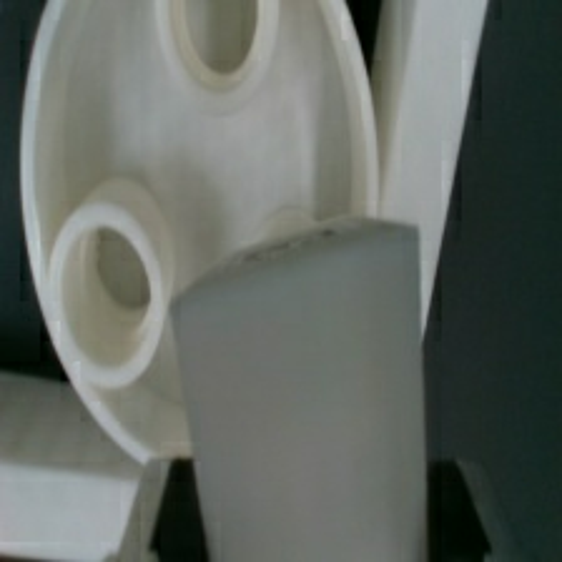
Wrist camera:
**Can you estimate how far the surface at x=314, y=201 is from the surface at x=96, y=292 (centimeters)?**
Approximately 7.7 centimeters.

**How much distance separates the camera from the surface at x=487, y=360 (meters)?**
Approximately 0.171 meters.

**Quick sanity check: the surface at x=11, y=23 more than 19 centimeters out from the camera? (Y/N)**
N.

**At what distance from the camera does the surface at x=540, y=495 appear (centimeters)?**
Approximately 18.9 centimeters.

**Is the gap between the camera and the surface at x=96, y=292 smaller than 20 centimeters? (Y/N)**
Y.

